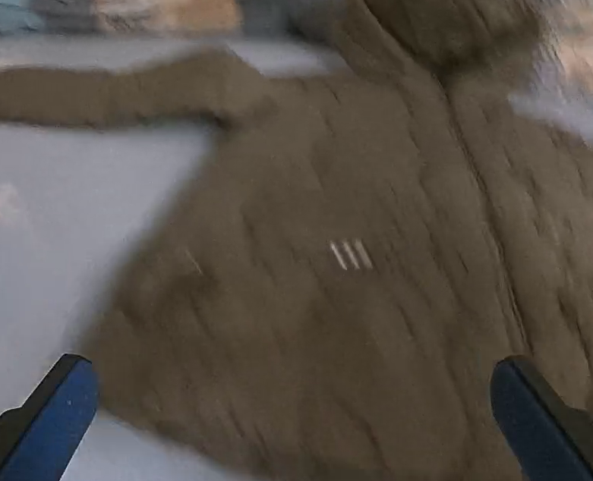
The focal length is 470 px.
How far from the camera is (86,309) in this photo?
0.903 feet

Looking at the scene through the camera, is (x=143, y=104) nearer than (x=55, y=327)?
No

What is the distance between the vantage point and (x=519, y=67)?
2.176ft

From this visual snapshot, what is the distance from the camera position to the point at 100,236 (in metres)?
0.330

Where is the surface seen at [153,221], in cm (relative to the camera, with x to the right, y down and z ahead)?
(-11.0, -1.4, 35.1)

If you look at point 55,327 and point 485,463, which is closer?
point 485,463

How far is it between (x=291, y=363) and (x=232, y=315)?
0.045 metres

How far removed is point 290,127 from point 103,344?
0.271 metres

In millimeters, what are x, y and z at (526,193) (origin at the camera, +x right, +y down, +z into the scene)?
(211, -42, 392)

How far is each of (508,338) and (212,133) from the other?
349 millimetres

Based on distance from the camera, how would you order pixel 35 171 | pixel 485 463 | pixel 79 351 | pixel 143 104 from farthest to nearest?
pixel 143 104 > pixel 35 171 > pixel 79 351 > pixel 485 463

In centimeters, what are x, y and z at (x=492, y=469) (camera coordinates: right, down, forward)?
(10.5, 12.4, 21.4)

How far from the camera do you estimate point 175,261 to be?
0.985 ft

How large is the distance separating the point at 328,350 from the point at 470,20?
0.566m

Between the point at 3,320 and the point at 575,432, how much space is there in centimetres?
30.4

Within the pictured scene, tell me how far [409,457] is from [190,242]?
0.195 m

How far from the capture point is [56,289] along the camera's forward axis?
0.285m

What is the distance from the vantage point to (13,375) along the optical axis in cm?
22.8

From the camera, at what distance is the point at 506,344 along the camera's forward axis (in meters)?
0.261

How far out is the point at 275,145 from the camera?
40.8 centimetres

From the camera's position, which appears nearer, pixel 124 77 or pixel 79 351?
pixel 79 351

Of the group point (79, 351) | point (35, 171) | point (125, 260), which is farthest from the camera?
point (35, 171)

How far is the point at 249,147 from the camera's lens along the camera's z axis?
0.401 metres
